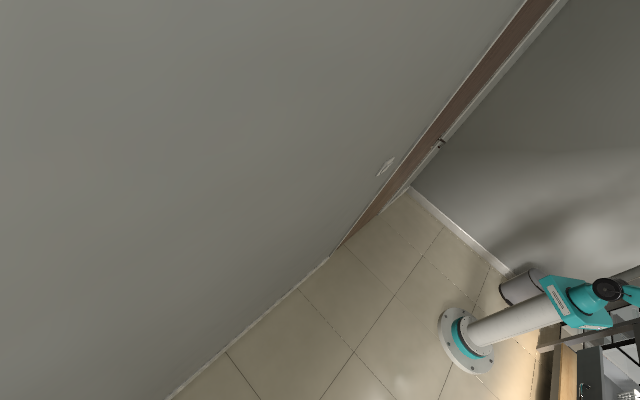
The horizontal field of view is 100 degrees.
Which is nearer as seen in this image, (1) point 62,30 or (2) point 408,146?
(1) point 62,30

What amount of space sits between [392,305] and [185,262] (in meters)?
1.995

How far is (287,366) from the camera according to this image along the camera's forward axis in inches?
64.36

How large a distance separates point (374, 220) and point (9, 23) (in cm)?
266.9

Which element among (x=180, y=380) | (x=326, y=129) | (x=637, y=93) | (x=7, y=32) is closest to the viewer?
(x=7, y=32)

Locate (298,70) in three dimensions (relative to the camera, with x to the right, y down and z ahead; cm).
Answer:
(-2.7, -16.3, 34.3)

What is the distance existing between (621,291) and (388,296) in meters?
1.308

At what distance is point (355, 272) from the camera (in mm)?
2232

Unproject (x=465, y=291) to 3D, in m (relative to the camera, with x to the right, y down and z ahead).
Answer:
(1.350, 0.849, 2.519)

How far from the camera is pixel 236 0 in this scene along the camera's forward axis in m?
0.225

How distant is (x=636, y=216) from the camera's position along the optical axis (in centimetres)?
203.9

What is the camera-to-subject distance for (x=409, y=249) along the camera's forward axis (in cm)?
261.5

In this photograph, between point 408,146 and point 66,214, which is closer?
point 66,214

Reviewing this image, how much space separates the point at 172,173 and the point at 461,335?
2.372 metres

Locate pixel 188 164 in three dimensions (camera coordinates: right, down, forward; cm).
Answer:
(-15.4, -4.2, 31.8)

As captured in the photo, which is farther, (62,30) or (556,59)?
(556,59)

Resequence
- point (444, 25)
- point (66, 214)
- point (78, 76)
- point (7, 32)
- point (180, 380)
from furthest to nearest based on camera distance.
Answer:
point (180, 380), point (444, 25), point (66, 214), point (78, 76), point (7, 32)

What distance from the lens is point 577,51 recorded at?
189.5cm

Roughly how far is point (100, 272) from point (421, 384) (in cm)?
212.8

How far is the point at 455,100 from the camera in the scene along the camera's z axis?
1367 mm

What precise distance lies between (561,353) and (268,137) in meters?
2.925

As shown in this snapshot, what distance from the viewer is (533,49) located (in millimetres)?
2032

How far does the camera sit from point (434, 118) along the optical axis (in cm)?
121.8
